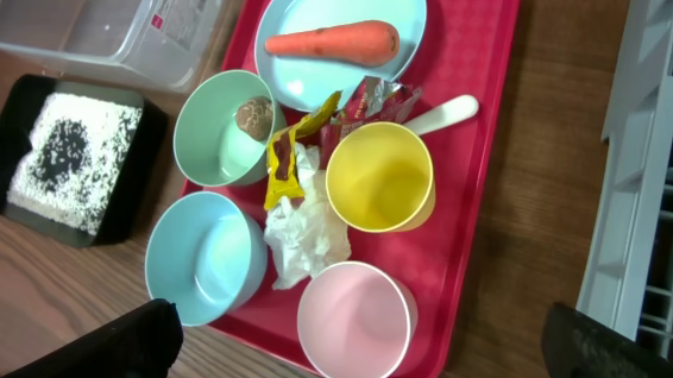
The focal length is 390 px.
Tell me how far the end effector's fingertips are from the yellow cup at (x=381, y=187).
0.240 m.
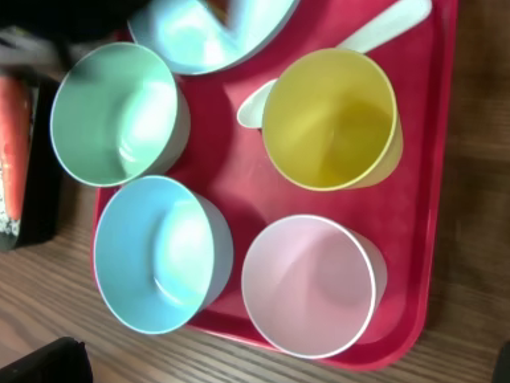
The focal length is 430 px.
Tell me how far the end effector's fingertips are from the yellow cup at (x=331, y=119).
0.229 m.
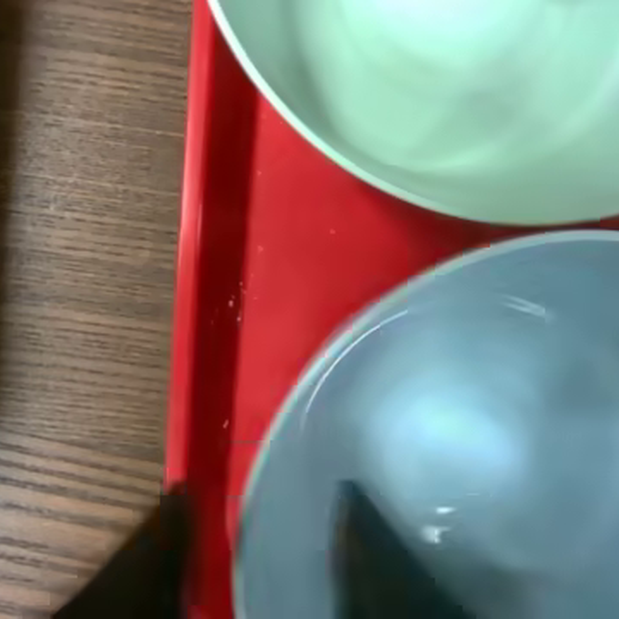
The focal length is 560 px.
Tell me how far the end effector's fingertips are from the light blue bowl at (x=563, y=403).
0.075 m.
